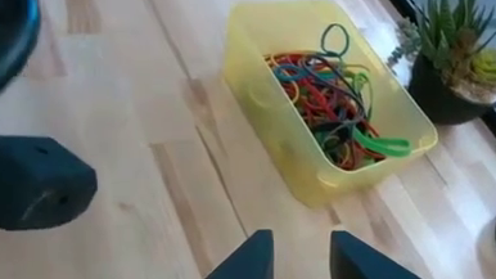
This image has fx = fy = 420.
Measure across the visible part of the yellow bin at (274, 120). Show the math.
True span ≈ 13.8 cm
Opposite edges: (252, 127), (374, 52)
Span in pixels = √((374 - 252)² + (127 - 52)²) = 143 px
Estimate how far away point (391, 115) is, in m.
0.390
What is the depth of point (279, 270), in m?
0.315
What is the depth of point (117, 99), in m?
0.347
